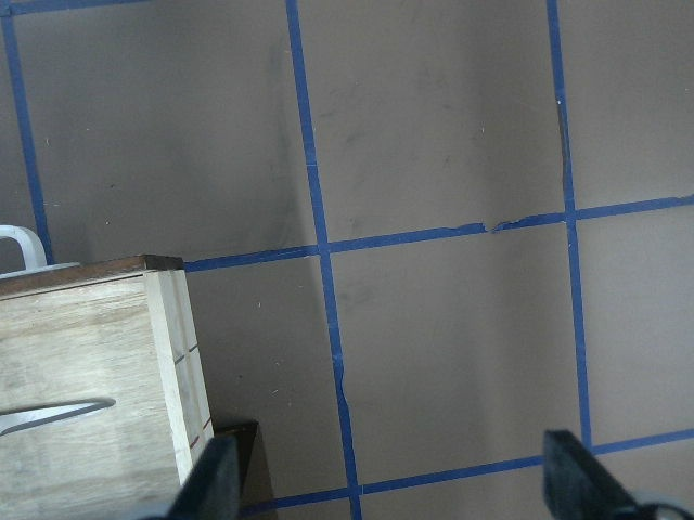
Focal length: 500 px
Please tell me the depth of the surface at (239, 117) as seen from the camera. In cm, please.
44.8 centimeters

Find the distance between the surface at (459, 478) and the camera. In cm, please.
49.8 centimeters

what is distance of the surface at (177, 255) to the camera
In cm, please.
45.5 centimeters

How far away from the viewer does the surface at (219, 170) sit? In cm, please.
45.1 centimeters

Please report the distance between the lens and the surface at (480, 311). In cm, please.
48.4 centimeters

